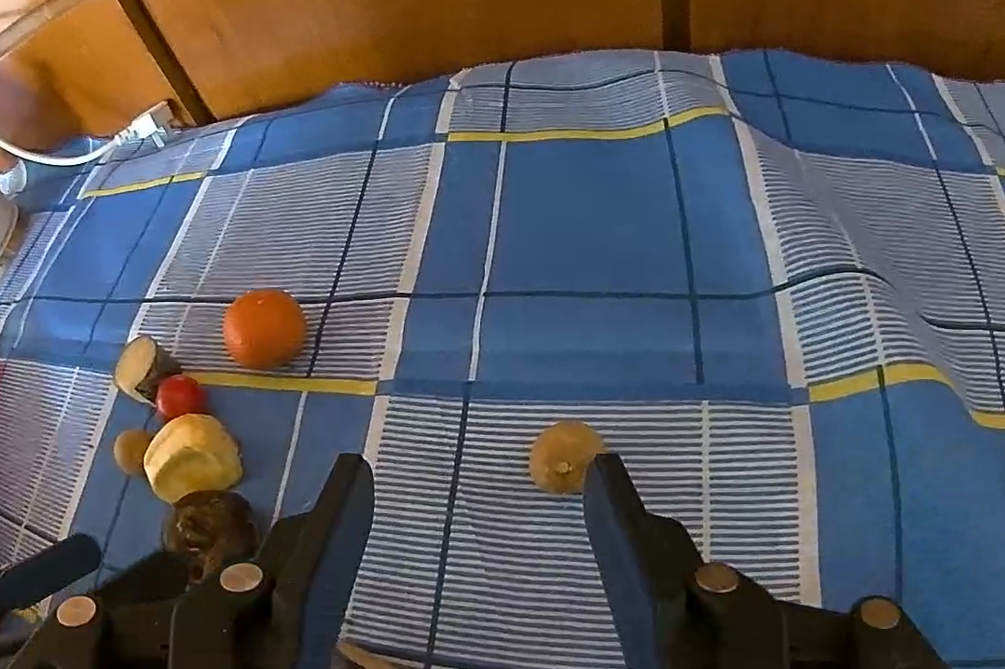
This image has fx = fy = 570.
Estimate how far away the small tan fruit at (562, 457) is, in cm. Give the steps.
Real size ~ 2.7 cm
Edges: (543, 490), (584, 422)
Apparent size = sqrt((584 - 543)**2 + (490 - 422)**2) = 79 px
Depth = focal length * real size / apparent size = 570 * 2.7 / 79 = 19.5 cm
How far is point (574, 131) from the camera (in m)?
0.304
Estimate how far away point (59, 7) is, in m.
0.326
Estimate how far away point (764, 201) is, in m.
0.229
